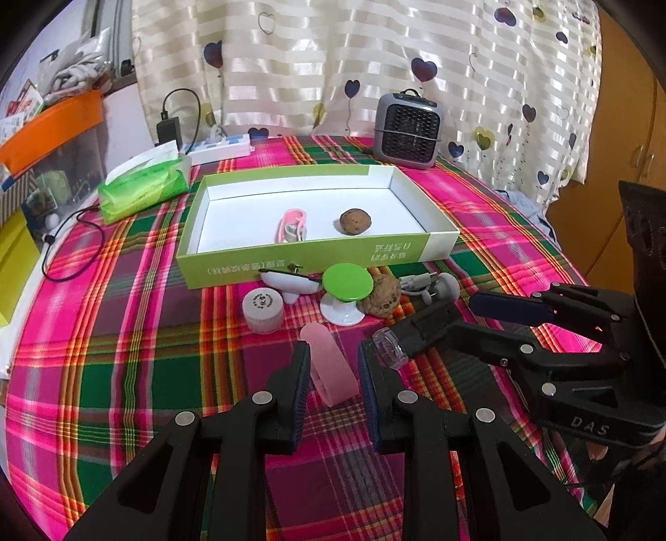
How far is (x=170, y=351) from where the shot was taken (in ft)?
0.482

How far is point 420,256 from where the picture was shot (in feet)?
0.740

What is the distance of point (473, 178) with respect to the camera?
0.445 meters

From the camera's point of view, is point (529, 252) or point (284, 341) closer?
point (284, 341)

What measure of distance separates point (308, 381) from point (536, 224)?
26.28 inches

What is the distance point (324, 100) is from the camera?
437 millimetres

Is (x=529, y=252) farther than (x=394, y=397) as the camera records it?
Yes

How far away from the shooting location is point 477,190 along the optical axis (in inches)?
15.65

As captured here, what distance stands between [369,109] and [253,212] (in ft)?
1.379

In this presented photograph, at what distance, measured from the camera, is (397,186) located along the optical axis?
0.309m

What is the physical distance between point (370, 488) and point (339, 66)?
60.5cm

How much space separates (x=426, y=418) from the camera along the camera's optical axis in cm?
6.6

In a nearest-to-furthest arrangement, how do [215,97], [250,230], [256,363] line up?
[256,363], [250,230], [215,97]

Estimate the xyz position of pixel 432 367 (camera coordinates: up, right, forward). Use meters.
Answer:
(-0.058, 0.068, 0.159)

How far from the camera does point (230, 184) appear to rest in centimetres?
26.8

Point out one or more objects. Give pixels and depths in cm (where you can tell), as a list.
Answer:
- white cable (417, 283)
- shallow green-and-white box (316, 266)
- brown cookie (355, 221): 23.0 cm
- green-topped stand (348, 296): 15.7 cm
- small white jar (263, 310): 15.7 cm
- pink-and-white clip (294, 225): 22.6 cm

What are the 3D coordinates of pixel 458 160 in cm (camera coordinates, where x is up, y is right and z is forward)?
(33.5, 34.5, 58.7)

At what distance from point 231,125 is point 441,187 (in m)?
0.429
